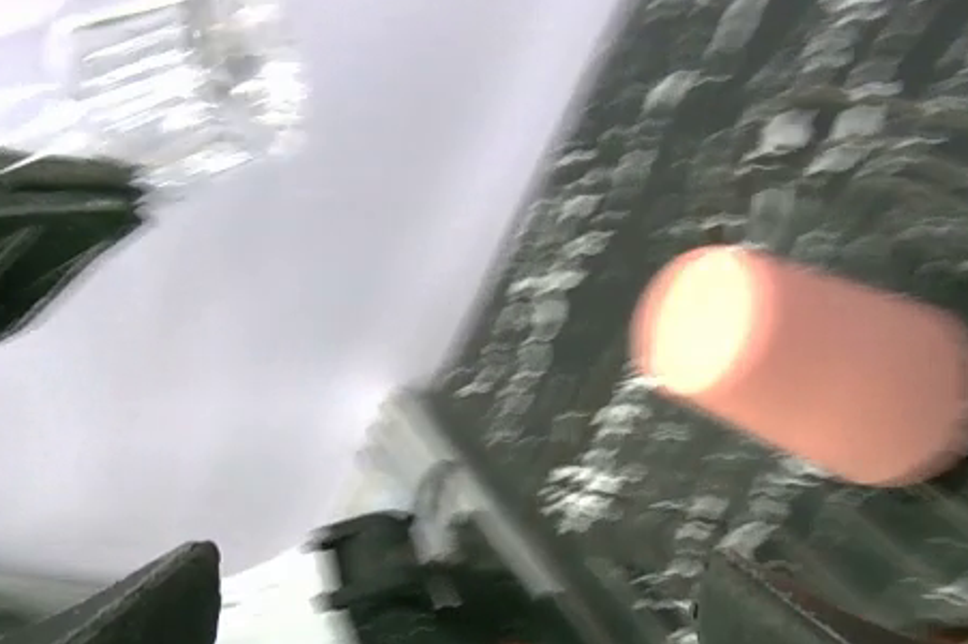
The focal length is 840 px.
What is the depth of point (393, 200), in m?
0.761
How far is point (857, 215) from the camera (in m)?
0.462
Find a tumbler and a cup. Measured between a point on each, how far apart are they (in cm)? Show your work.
Tumbler: pixel (140, 67), depth ~ 27.1 cm
Cup: pixel (816, 368), depth ~ 31.3 cm
Difference in the image plane ~ 25.5 cm
Depth difference = 31.3 - 27.1 = 4.2 cm
Straight-line distance = sqrt(difference in the image plane**2 + depth difference**2) = sqrt(25.5**2 + 4.2**2) = 25.8 cm
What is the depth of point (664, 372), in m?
0.344
